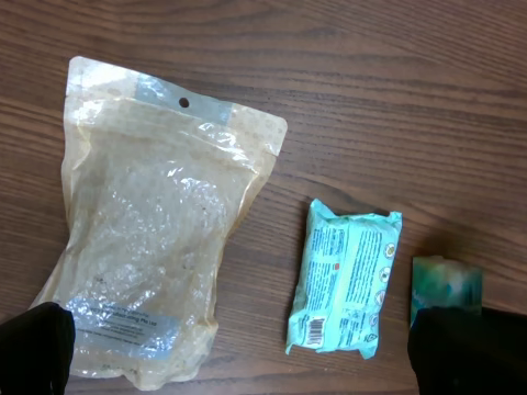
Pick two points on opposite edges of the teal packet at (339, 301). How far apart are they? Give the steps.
Physical size ≈ 11.6 cm
Edge pixels: (331, 350), (355, 215)
Size in the image = √((355 - 331)² + (350 - 215)²) = 137 px
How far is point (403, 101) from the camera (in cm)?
30.1
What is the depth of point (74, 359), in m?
0.251
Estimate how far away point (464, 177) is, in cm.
31.4
